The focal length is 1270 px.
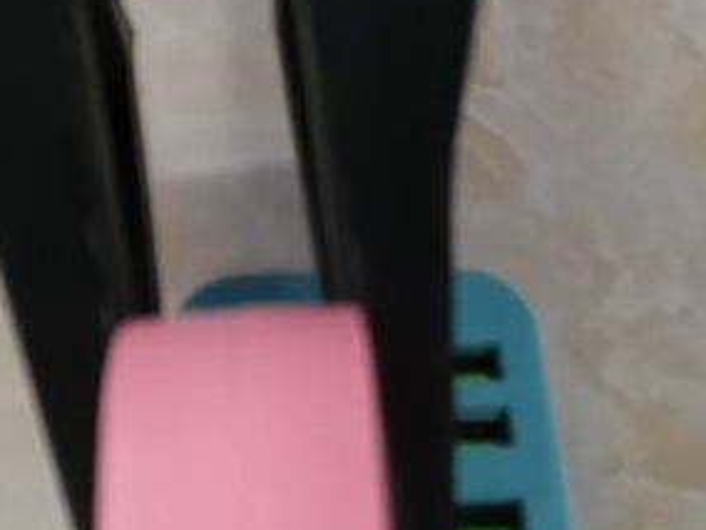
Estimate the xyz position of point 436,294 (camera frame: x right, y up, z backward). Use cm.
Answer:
(0.6, -0.2, -9.2)

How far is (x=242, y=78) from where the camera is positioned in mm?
230

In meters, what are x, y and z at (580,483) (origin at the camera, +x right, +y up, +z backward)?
(0.034, -0.033, -0.188)

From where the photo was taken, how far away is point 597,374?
199mm

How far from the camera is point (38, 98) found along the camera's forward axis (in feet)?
0.28

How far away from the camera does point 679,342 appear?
0.666 feet

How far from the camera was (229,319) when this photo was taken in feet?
0.27

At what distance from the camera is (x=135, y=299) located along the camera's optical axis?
96 mm

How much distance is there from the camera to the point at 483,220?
0.21 m

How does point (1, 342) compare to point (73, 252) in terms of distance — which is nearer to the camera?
point (73, 252)

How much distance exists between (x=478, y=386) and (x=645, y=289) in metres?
0.06

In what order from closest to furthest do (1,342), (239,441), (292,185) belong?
1. (239,441)
2. (1,342)
3. (292,185)

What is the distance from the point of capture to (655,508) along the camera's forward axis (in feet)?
0.61

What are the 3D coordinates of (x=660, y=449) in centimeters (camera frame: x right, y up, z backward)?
(4.7, -2.8, -19.2)

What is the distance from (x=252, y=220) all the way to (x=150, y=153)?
0.02 metres

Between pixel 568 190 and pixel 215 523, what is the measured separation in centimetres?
15.8

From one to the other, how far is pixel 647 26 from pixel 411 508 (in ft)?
0.56

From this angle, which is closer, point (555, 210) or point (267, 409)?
point (267, 409)

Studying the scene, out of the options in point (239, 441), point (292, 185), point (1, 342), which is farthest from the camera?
point (292, 185)

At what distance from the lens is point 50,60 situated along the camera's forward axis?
0.09m

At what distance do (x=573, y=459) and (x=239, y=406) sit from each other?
0.12 meters

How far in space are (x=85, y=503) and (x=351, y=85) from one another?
0.04 m

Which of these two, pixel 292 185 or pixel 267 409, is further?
pixel 292 185
